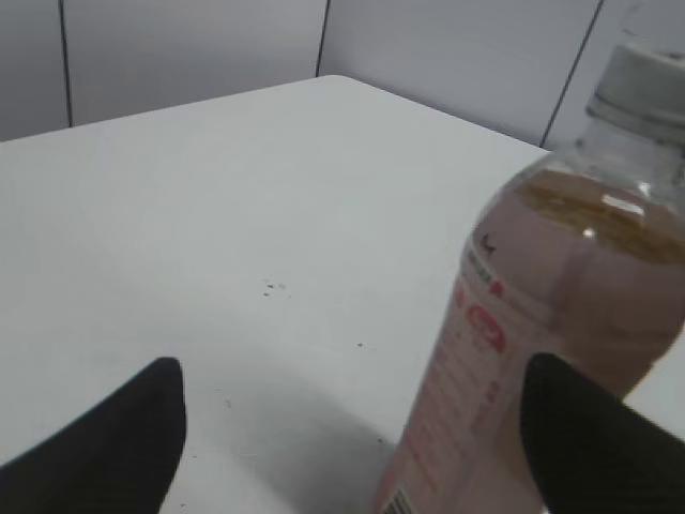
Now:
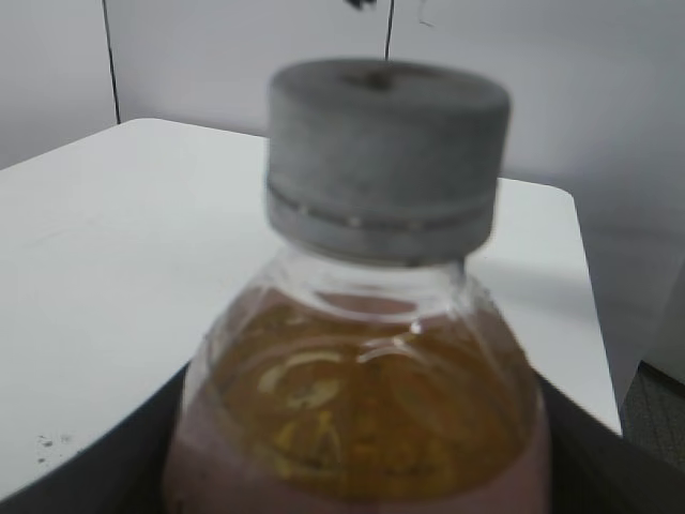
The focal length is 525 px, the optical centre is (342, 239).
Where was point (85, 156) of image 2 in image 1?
[293, 98]
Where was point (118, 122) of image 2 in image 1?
[315, 76]
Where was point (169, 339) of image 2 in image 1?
[353, 246]
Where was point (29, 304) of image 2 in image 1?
[255, 196]
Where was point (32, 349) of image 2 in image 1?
[259, 225]
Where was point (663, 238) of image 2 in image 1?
out of view
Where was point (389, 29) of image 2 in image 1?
[588, 32]
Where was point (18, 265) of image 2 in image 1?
[247, 167]
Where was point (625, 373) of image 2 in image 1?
out of view
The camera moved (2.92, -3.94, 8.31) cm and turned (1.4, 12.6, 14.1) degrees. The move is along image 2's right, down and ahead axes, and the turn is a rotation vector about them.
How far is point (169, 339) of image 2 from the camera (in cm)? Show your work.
In image 1: (353, 246)
Lens distortion: small
Without the rotation = (353, 246) rotated by (-1.4, -12.6, -14.1) degrees = (240, 270)
Shift in x = 240 - 169 = 71 px
Pixels from centre = 240 - 342 = -102 px
Depth = (focal length · move right - pixels from centre · move ahead) / shift = (525 · 2.92 - (-102) · 8.31) / 71 = (1533 - (-847.62)) / 71 = 2380.62 / 71 = 33.5 cm
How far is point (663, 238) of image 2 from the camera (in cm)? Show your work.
In image 1: out of view, so can't triangulate
Depth by eye ≈ 60.0 cm
